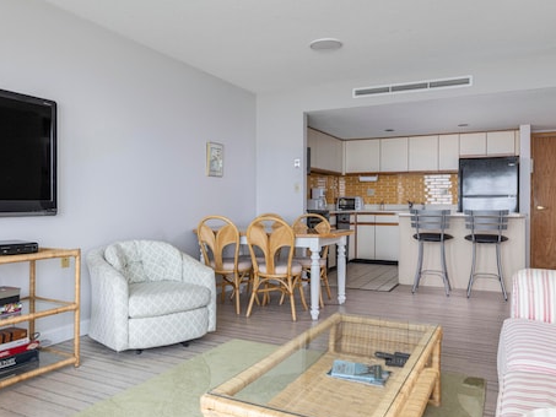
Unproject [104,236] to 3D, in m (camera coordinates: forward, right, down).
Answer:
(3.85, -1.41, 0.22)

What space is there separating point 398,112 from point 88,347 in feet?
14.6

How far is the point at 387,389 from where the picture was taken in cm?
177

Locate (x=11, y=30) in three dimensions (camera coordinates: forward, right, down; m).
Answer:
(3.12, -1.77, -1.19)

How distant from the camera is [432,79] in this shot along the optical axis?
517 centimetres

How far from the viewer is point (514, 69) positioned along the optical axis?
16.0 ft

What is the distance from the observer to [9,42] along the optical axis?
310 cm

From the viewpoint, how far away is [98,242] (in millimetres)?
3785

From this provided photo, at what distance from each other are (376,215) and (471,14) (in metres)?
5.10

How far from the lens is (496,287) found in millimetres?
5827

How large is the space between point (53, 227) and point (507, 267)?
4.97 meters

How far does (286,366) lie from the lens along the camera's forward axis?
6.65 ft

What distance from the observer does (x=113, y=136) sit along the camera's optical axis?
3.93 meters

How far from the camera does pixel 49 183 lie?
3278mm

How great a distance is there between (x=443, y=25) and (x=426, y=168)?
15.0 feet

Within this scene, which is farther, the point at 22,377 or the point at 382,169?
the point at 382,169

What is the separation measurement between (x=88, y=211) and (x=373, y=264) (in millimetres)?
5805

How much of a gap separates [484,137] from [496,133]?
183 millimetres

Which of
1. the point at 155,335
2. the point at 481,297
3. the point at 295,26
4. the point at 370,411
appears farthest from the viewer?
the point at 481,297

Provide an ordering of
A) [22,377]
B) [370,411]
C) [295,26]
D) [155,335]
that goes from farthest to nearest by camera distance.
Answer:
1. [295,26]
2. [155,335]
3. [22,377]
4. [370,411]

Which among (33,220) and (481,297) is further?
(481,297)

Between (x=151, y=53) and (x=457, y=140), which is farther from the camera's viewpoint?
(x=457, y=140)

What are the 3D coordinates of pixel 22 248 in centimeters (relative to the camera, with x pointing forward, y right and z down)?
(264, -144, 23)
